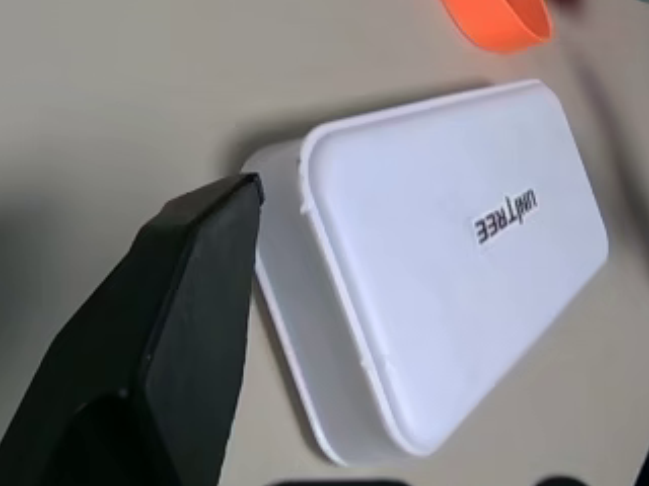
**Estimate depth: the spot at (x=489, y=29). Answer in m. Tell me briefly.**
The range from the camera to the spot at (x=489, y=29) is 0.358 m.

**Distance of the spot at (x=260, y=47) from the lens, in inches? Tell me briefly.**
The distance between the lens and the spot at (x=260, y=47) is 9.2 in.

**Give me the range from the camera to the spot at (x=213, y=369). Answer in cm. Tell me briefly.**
Seen from the camera, the spot at (x=213, y=369) lies at a depth of 10.4 cm.

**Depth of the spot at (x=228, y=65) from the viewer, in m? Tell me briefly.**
The spot at (x=228, y=65) has a depth from the camera of 0.222 m.

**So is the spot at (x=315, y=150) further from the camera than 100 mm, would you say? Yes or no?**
Yes.

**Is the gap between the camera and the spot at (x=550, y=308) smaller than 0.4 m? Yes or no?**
Yes.

